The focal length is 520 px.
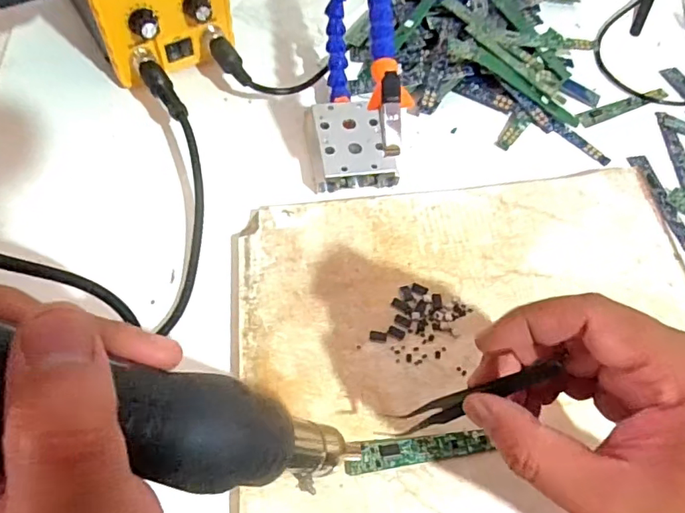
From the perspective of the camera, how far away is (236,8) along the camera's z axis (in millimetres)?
459

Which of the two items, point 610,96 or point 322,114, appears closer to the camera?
point 322,114

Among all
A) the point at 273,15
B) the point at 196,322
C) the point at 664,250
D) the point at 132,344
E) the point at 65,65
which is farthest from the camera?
the point at 273,15

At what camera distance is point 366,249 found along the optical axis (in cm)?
34.1

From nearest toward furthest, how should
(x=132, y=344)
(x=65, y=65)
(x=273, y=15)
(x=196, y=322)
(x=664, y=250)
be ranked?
(x=132, y=344) → (x=196, y=322) → (x=664, y=250) → (x=65, y=65) → (x=273, y=15)

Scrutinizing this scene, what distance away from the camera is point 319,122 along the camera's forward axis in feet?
1.231

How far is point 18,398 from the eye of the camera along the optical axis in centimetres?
11.3

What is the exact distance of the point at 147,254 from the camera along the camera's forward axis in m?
0.339

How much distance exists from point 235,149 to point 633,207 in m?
0.290

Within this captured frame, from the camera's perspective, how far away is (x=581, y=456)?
19.3 cm

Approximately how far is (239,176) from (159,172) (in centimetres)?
5.9

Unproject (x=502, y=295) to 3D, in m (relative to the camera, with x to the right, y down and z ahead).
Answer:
(0.102, 0.025, 0.334)

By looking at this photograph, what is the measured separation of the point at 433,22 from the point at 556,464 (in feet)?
1.224

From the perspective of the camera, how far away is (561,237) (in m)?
0.358

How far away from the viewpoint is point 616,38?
0.485 metres

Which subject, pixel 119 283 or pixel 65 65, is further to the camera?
pixel 65 65

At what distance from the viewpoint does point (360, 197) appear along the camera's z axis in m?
0.362

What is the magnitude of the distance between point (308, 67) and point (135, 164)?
0.534ft

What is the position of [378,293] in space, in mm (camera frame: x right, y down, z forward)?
(22, 23, 326)

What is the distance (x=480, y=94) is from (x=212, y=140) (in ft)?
0.708

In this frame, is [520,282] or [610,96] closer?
[520,282]

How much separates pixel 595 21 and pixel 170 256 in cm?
43.9

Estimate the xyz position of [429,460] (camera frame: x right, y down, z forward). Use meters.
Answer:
(0.046, 0.109, 0.279)
